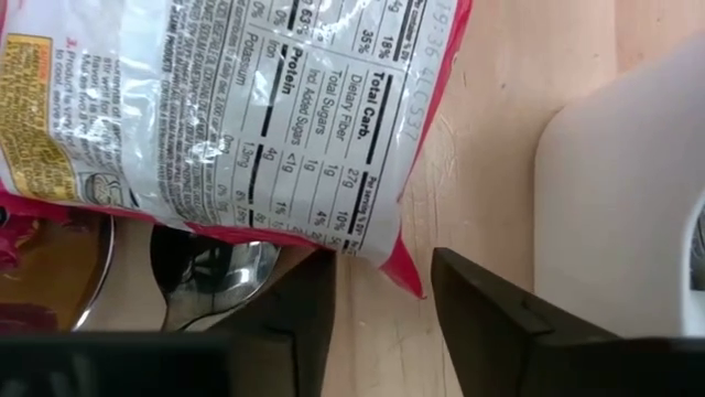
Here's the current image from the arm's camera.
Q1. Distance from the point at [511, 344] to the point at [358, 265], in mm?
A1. About 65 mm.

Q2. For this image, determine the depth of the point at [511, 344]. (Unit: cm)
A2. Maybe 6.2 cm.

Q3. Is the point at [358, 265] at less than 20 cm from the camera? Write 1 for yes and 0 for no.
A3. 1

